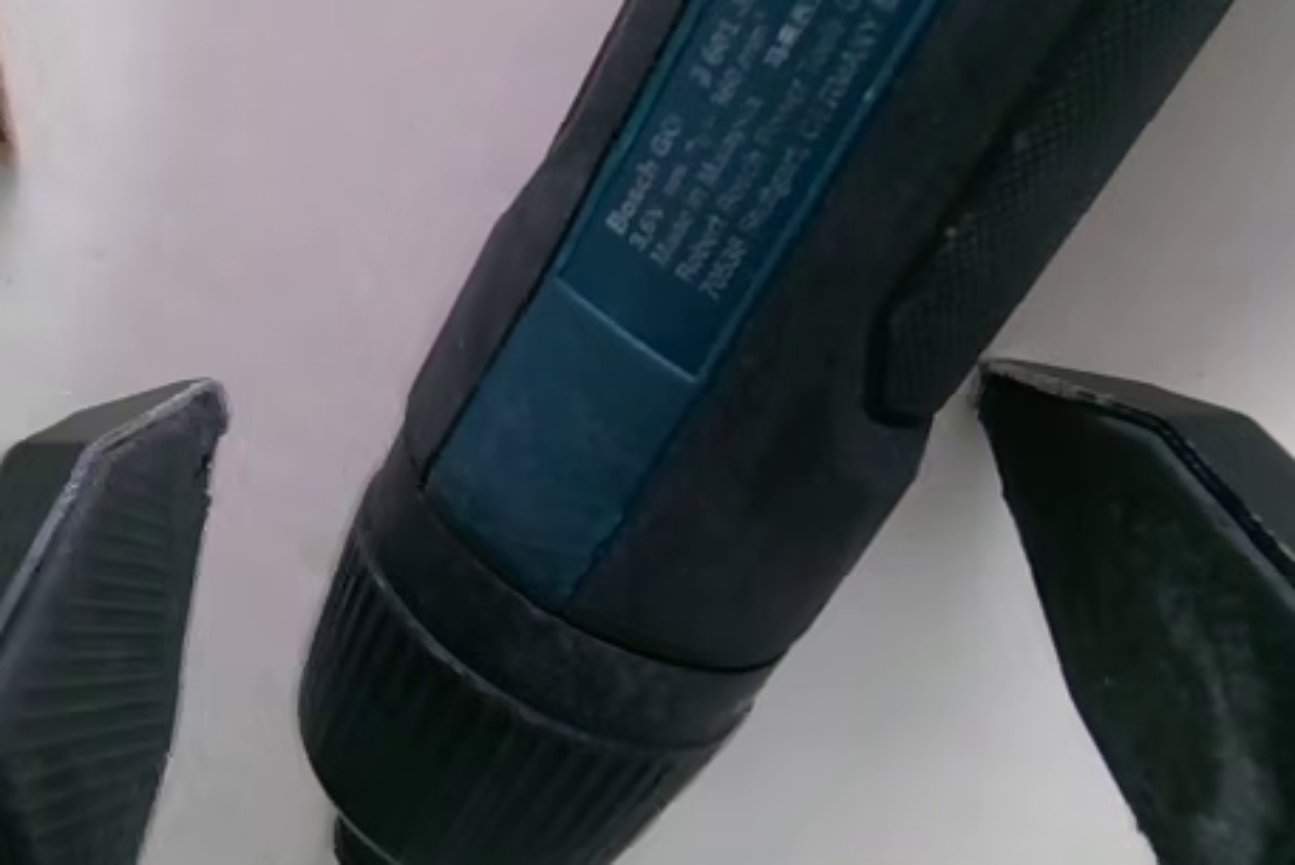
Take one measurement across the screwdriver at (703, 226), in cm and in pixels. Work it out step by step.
Physical span ≈ 3.3 cm
Endpoints: (561, 129), (950, 394)
Span in pixels = √((950 − 561)² + (394 − 129)²) = 471 px
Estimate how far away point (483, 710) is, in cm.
8.6
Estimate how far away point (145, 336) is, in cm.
12.2
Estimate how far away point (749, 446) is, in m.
0.076
